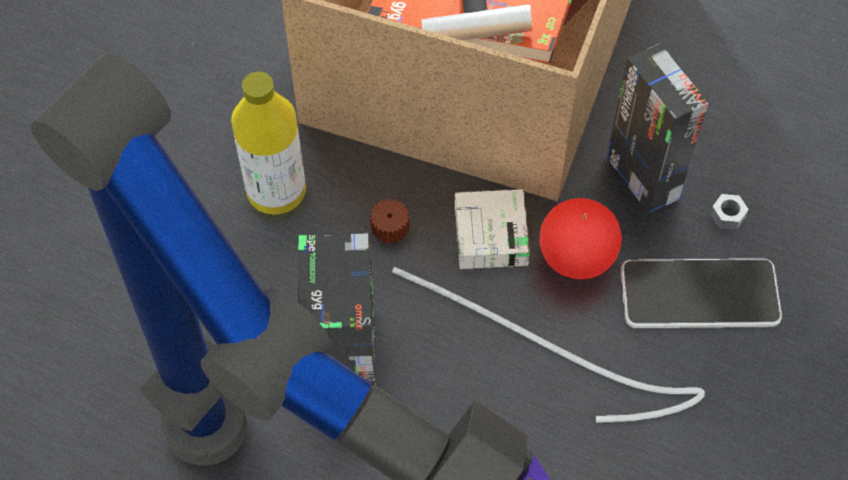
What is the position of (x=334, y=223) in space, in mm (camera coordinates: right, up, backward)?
(-95, 18, -1473)

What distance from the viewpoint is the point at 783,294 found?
143.0cm

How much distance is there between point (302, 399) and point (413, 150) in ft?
2.039

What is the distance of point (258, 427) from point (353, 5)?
512 mm

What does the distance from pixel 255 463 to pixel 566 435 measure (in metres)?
0.303

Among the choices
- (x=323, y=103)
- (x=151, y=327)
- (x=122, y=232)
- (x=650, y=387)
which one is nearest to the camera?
(x=122, y=232)

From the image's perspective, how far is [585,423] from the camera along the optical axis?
136.0 cm

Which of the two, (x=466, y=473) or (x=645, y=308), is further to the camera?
(x=645, y=308)

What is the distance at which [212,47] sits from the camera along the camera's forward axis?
1590 millimetres

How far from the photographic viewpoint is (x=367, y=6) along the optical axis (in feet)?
5.300

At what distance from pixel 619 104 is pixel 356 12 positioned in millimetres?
291

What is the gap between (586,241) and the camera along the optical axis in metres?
1.379

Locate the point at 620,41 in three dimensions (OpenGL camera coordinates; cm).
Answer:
(22.6, 22.8, -159.3)

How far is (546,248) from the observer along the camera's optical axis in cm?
140.2

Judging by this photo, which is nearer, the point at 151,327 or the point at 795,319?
the point at 151,327

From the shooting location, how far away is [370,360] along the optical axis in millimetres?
1299

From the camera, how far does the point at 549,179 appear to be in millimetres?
1456
